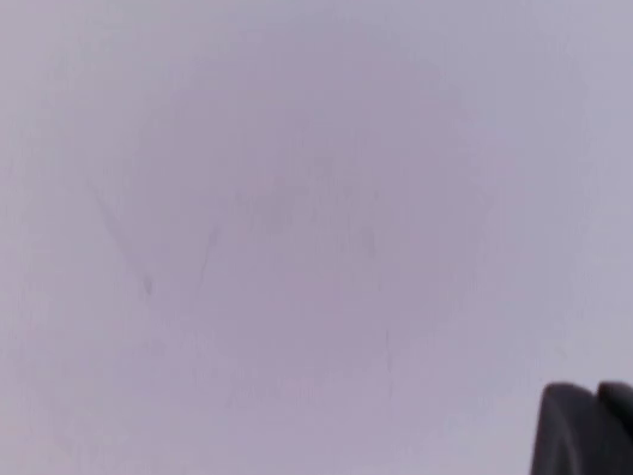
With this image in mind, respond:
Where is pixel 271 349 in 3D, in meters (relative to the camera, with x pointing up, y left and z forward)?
(-0.083, 0.033, 0.535)

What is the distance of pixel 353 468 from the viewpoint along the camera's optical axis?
0.550 m

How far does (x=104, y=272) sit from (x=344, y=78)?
8.74 inches

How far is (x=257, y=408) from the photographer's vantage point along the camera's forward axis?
1.792 ft

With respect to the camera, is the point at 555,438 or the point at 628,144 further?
the point at 628,144

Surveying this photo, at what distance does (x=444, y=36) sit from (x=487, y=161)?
0.288 feet

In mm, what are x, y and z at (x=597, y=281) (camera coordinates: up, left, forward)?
(-30, -194, 510)

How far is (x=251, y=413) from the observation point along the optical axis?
0.547m

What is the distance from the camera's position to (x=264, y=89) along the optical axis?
0.494 m

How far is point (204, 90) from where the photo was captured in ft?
1.628

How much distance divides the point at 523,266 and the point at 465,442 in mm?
137

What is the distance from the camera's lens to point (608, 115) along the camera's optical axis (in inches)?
19.16

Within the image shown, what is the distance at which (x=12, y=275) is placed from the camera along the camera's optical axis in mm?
537

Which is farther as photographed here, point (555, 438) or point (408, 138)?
point (408, 138)

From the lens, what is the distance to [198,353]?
540 mm

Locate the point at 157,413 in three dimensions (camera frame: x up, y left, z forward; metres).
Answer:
(-0.134, 0.121, 0.552)

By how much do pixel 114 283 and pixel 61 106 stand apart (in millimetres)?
131

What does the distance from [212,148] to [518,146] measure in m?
0.208

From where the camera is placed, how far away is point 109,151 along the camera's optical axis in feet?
1.669

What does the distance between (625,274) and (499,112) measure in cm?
14.3
